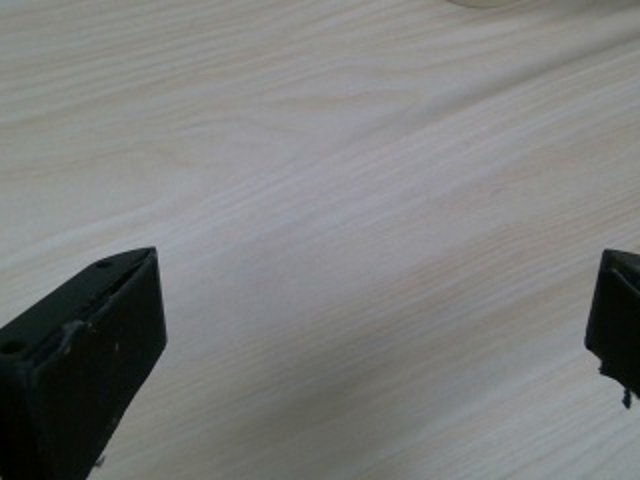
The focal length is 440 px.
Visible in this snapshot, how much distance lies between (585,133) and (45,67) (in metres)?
0.255

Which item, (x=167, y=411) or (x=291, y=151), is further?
(x=291, y=151)

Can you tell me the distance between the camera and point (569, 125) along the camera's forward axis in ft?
0.658

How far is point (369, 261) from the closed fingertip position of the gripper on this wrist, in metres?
0.061

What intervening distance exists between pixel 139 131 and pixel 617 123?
222mm

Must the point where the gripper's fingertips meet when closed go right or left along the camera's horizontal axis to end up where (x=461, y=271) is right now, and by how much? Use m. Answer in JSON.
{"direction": "right", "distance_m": 0.043}

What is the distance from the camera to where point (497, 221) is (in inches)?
7.13

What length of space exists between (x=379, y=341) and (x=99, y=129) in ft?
0.494

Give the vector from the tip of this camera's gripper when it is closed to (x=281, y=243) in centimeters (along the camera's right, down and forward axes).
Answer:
(-2.9, -0.6, 6.3)

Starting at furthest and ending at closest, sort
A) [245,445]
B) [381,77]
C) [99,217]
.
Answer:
[381,77], [99,217], [245,445]

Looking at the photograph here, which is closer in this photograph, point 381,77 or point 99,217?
point 99,217

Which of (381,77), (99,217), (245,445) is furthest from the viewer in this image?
(381,77)

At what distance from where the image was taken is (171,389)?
0.509 ft

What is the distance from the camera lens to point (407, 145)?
7.63 inches

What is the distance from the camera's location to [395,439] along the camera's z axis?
0.150 meters

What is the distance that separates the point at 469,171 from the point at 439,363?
85 mm

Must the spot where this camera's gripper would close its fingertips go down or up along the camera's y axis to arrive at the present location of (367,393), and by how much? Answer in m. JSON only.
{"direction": "down", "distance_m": 0.048}

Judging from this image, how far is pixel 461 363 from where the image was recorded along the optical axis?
0.523 feet

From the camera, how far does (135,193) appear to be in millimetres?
183

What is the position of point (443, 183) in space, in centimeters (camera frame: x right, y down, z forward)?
(5.4, -2.5, 18.7)

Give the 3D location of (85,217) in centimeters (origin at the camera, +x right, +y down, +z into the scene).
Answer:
(-9.5, -0.9, 17.8)

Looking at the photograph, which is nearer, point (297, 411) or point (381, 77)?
point (297, 411)

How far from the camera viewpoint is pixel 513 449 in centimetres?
14.9

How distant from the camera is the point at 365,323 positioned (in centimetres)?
16.4

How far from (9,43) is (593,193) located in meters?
0.279

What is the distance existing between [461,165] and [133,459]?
0.170 meters

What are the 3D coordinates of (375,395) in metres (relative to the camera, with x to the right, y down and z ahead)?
(0.020, 0.056, 0.155)
